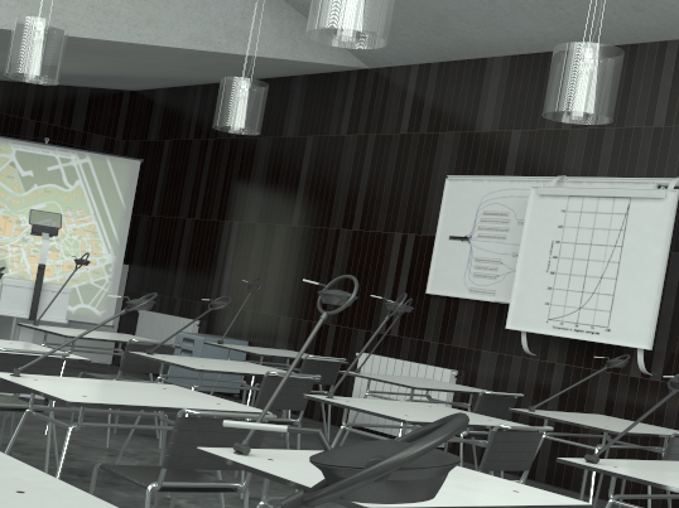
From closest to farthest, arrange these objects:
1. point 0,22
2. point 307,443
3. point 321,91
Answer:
point 0,22 → point 307,443 → point 321,91

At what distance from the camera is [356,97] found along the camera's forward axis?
34.2 ft

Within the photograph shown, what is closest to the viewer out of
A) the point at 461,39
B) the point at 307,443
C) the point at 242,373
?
the point at 242,373

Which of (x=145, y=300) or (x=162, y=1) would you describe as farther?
(x=162, y=1)

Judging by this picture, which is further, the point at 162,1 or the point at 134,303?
the point at 162,1

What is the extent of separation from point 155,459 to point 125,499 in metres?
1.31

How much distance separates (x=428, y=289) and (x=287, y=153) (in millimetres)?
2458

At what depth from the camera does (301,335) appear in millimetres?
10427

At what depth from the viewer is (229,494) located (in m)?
5.95

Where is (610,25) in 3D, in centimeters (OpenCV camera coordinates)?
(192, -163, 825)

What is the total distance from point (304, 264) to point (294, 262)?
15 centimetres

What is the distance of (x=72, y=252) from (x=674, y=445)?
7.19 metres

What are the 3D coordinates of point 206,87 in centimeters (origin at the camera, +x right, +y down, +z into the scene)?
(-146, -182, 1222)

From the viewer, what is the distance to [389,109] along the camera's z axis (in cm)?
1008

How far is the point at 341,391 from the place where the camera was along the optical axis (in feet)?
32.6

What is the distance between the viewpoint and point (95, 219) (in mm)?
11551

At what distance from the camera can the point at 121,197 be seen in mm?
11645

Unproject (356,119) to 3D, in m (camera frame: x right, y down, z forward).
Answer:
(0.15, -1.24, 10.37)

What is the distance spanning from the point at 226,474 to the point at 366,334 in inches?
135

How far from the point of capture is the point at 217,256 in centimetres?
1155

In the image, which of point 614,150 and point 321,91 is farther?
point 321,91

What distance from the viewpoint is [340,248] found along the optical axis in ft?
33.6

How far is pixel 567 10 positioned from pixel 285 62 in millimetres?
2689
